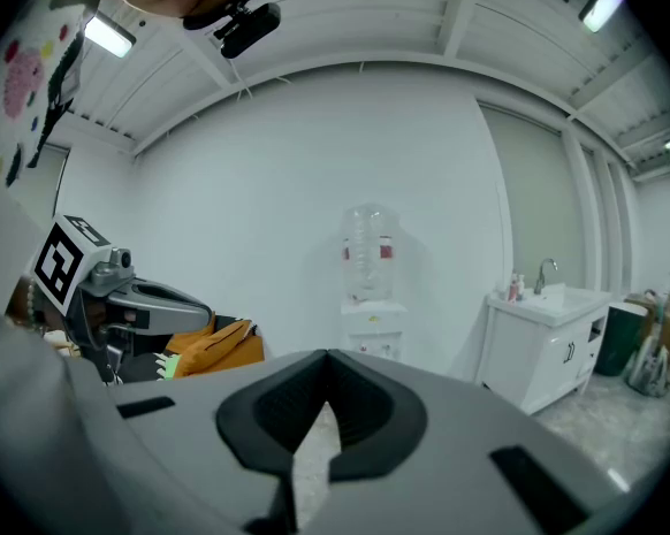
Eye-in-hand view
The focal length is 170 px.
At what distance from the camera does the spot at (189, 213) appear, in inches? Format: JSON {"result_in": 48.9}
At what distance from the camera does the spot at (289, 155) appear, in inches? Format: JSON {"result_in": 43.1}
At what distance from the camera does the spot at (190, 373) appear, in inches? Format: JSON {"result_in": 23.7}
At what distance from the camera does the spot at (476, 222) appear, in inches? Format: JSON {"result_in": 37.3}
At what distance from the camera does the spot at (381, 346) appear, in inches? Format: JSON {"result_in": 30.2}
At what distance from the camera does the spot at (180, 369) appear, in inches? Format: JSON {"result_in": 23.4}
